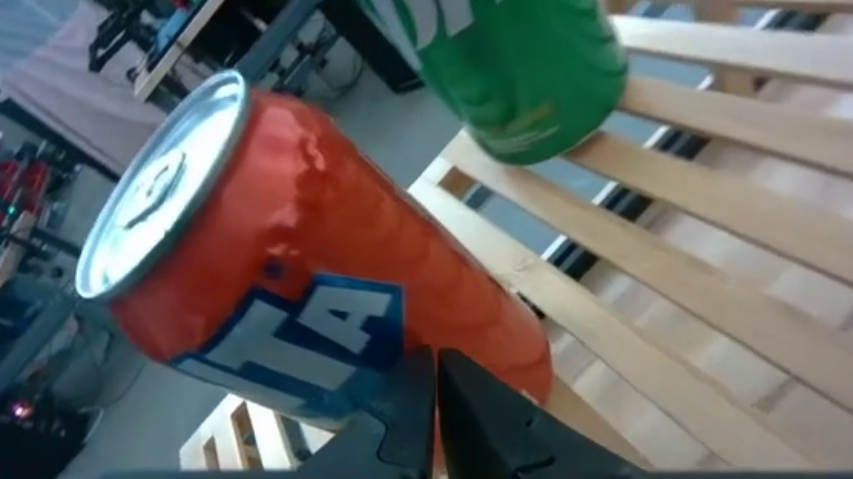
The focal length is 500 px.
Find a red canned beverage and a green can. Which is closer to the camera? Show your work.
Red canned beverage: pixel (270, 267), depth ≈ 9.5 cm
Green can: pixel (519, 60), depth ≈ 16.0 cm
Compare the depths: 9.5 < 16.0
Closer: red canned beverage
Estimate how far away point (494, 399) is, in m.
0.078
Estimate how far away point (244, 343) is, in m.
0.100
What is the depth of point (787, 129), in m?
0.148
